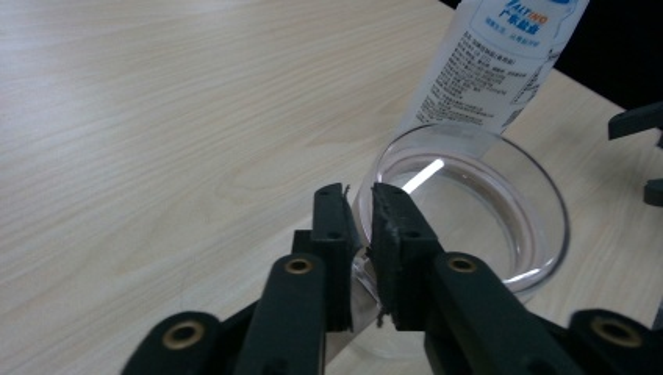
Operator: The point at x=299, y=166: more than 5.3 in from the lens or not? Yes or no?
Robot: Yes
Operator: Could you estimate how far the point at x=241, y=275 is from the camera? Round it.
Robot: 8 in
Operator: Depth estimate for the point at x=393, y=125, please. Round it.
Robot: 12 in
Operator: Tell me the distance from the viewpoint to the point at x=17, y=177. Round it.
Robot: 9 in
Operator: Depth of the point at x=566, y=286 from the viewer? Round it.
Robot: 9 in
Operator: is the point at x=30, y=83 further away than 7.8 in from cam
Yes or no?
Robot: Yes
